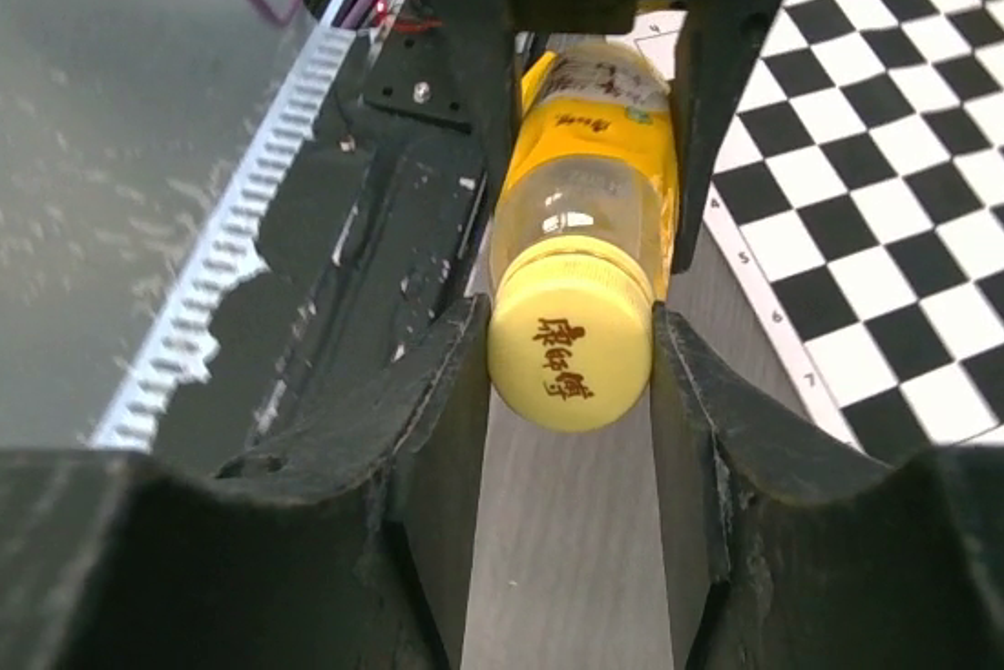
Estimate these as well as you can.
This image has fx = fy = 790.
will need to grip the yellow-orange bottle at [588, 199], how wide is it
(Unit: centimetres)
4

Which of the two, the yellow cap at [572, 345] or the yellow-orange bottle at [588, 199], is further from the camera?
yellow-orange bottle

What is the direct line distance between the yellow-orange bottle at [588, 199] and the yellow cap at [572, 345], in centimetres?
4

